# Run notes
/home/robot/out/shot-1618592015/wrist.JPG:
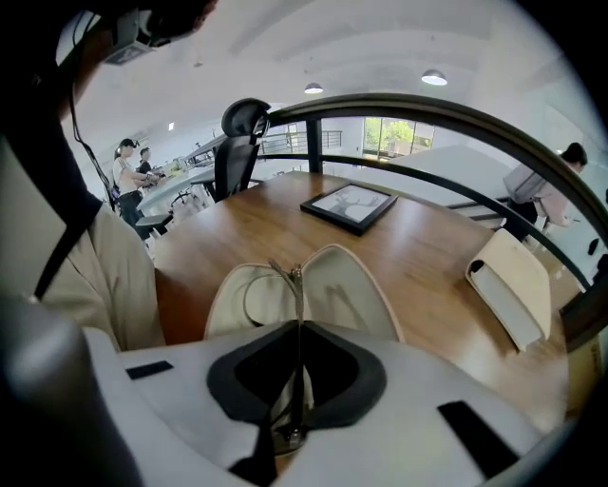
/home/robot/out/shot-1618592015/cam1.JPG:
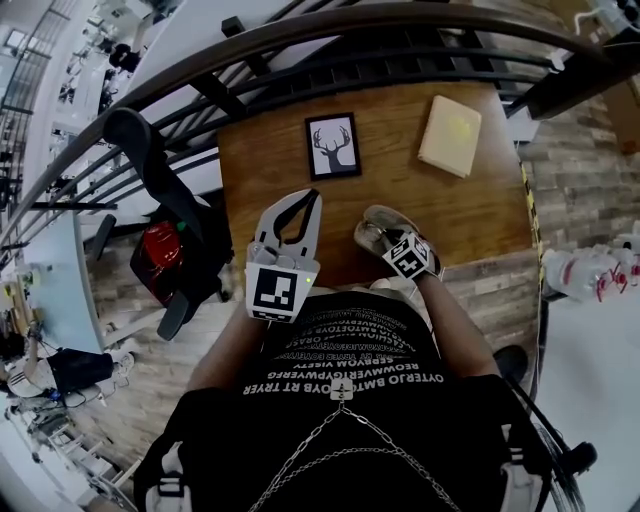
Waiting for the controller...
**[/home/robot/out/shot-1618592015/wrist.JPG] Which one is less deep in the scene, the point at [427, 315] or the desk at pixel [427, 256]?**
point at [427, 315]

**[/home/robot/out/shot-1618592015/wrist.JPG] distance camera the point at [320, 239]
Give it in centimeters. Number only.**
24

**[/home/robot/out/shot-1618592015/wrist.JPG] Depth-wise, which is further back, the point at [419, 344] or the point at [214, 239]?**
point at [214, 239]

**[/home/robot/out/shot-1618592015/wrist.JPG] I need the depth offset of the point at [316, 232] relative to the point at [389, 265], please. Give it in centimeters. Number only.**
7

